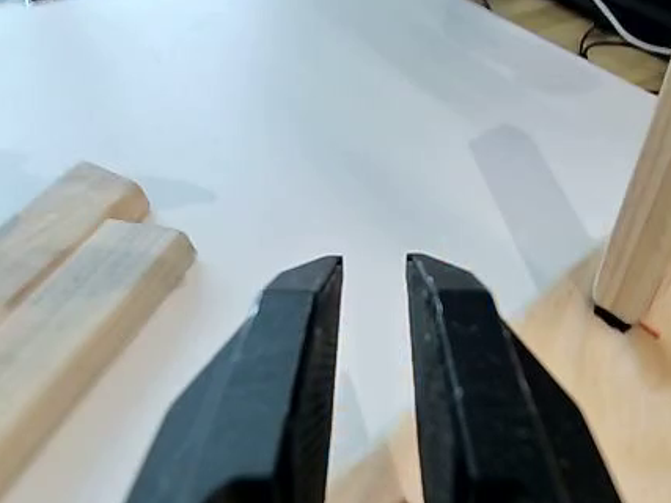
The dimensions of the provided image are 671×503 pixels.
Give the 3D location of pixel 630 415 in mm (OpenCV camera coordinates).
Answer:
(94, 52, 146)

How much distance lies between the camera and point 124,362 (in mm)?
187

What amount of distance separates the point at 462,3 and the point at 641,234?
34.6cm

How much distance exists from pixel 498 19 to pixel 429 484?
16.48 inches

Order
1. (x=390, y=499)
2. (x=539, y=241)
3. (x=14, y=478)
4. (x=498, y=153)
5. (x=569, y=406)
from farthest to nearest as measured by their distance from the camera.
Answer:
1. (x=498, y=153)
2. (x=539, y=241)
3. (x=14, y=478)
4. (x=390, y=499)
5. (x=569, y=406)

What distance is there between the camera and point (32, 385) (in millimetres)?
158

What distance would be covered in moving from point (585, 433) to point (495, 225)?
0.187 m

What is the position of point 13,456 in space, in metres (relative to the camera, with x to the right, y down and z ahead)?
(-0.095, 0.061, 0.151)

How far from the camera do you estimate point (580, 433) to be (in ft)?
0.193

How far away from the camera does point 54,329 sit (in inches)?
6.78

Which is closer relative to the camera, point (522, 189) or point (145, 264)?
point (145, 264)

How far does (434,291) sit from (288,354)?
0.027 m

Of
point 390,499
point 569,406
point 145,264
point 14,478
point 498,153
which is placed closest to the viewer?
point 569,406

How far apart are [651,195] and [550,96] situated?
20.2 cm

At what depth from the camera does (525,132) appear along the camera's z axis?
0.288 m

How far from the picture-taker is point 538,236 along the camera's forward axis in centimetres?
23.0

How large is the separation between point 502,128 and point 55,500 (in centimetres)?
27.9

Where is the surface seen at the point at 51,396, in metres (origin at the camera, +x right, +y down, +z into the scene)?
(-0.088, 0.045, 0.158)

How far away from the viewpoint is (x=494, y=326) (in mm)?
70

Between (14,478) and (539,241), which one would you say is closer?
(14,478)

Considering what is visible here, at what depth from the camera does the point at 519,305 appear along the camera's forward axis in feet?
0.666

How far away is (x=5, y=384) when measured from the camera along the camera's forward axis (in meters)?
0.159
